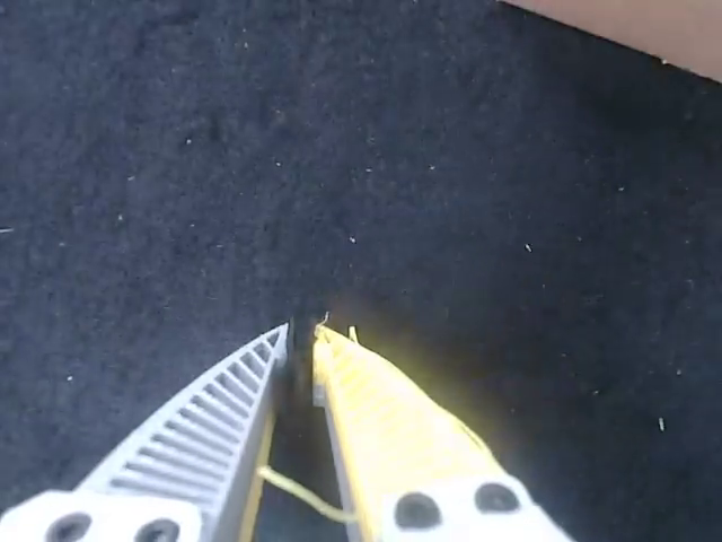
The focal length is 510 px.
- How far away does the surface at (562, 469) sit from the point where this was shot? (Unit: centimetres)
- Around 13.5 cm
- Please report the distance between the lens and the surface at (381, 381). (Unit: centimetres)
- Around 11.1 cm
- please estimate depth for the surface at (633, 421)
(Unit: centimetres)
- Around 13.6 cm
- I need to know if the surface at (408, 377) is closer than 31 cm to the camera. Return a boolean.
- True
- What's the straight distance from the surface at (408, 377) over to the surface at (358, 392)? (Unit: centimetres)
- Around 2.9 cm
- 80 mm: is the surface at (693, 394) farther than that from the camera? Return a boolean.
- True
